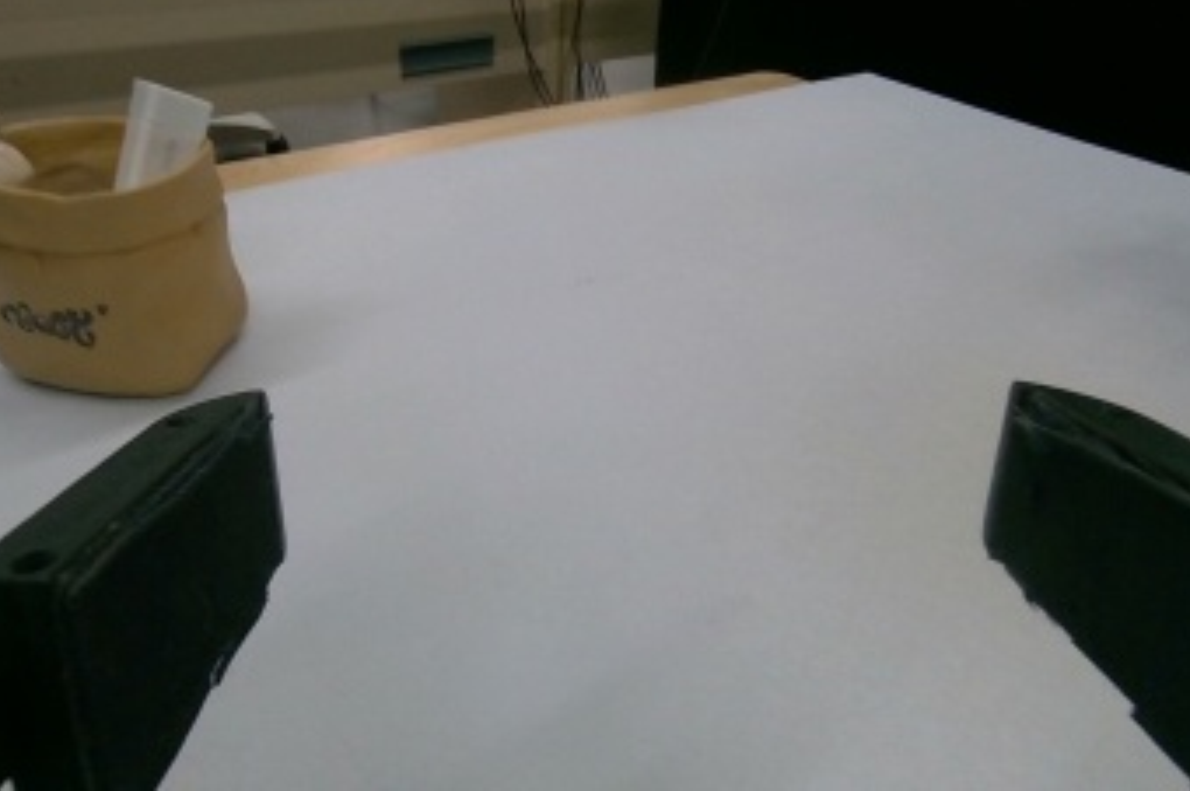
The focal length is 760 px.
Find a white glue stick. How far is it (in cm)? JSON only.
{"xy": [169, 113], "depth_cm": 23.9}
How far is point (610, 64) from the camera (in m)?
1.776
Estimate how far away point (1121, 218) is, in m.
0.430
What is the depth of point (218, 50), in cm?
129.0
